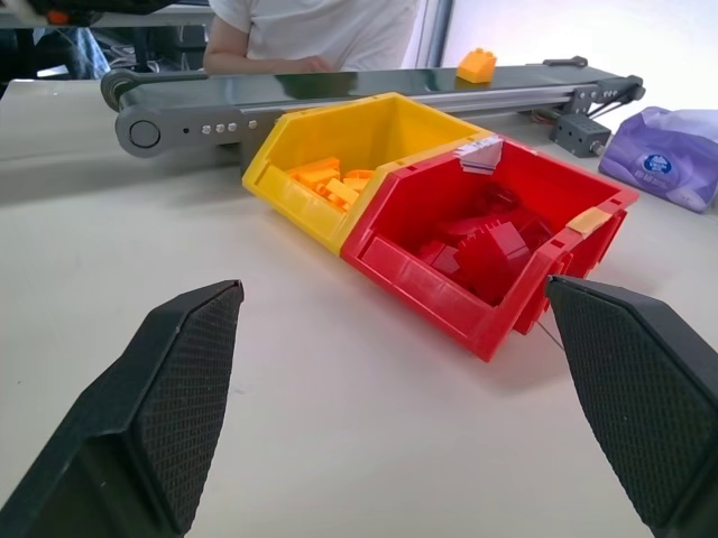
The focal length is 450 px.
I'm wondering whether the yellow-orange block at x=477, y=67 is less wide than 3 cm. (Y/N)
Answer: N
